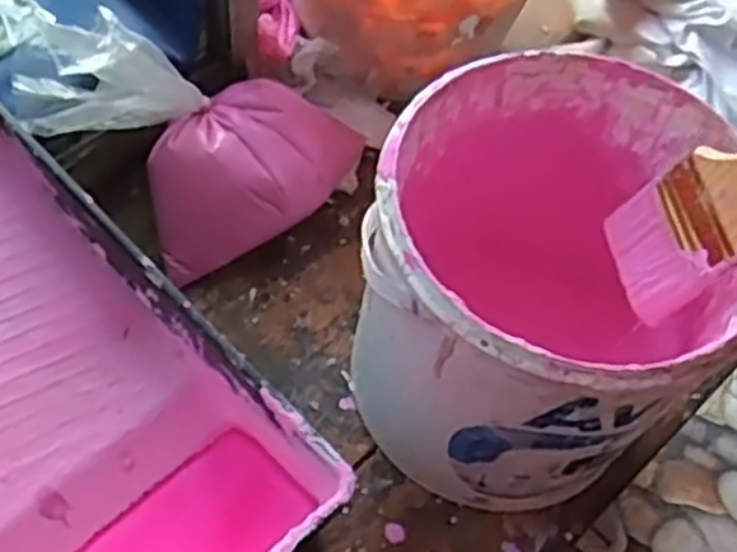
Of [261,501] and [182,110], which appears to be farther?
[182,110]

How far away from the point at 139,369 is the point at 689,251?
29.7cm

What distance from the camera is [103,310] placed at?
1.628 ft

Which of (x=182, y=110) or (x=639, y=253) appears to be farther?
(x=182, y=110)

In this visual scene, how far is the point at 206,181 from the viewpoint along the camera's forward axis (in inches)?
21.79

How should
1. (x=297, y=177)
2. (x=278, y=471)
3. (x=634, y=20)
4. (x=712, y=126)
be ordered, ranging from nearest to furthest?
1. (x=712, y=126)
2. (x=278, y=471)
3. (x=297, y=177)
4. (x=634, y=20)

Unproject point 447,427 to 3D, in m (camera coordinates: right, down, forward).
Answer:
(0.040, 0.077, 0.444)

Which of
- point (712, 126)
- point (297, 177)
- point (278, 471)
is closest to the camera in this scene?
point (712, 126)

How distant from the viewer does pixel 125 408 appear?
481 mm

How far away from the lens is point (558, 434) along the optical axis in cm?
41.3

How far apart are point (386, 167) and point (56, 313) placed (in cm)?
22.1

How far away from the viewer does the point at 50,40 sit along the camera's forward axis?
1.717ft

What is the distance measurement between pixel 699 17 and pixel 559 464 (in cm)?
35.6

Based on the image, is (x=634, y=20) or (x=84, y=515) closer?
(x=84, y=515)

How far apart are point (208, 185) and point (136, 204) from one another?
3.25 inches

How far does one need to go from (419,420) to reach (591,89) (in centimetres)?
19.2

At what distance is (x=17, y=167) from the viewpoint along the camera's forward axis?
0.519 m

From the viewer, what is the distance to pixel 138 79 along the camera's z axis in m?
0.537

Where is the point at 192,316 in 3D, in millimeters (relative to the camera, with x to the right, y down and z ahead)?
(-95, 22, 465)

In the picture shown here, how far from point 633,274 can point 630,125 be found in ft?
0.256

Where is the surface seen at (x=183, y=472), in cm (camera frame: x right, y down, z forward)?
(-10.4, 11.1, 48.3)

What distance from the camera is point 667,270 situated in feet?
1.433

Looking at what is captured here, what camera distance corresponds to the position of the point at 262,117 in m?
0.570
